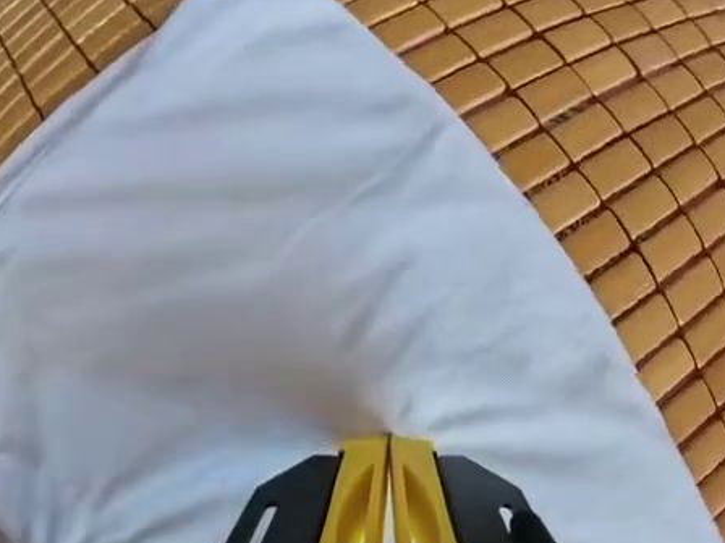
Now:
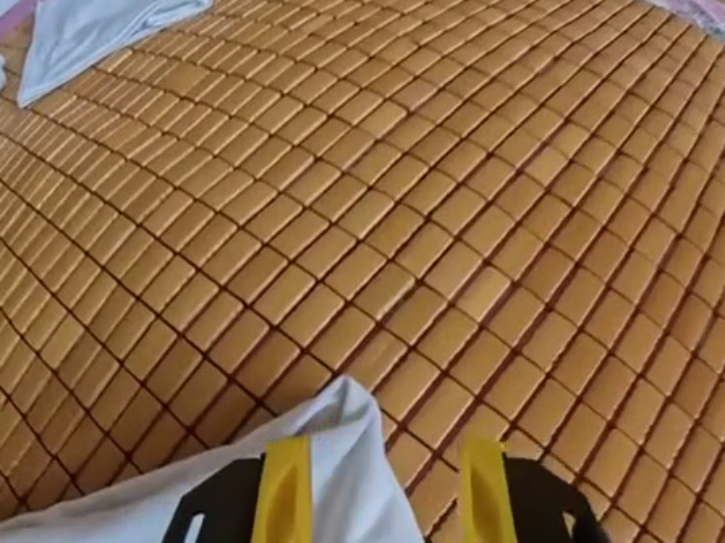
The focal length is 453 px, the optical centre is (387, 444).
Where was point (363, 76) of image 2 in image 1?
out of view
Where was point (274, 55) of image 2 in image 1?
out of view
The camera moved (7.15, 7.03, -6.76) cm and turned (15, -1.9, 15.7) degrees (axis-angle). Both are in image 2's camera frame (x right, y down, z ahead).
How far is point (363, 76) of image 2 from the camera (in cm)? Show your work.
Match in image 1: out of view, so can't triangulate
Depth by eye ≈ 28.7 cm
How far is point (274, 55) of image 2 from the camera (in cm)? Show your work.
Match in image 1: out of view, so can't triangulate
Depth by eye ≈ 29.7 cm
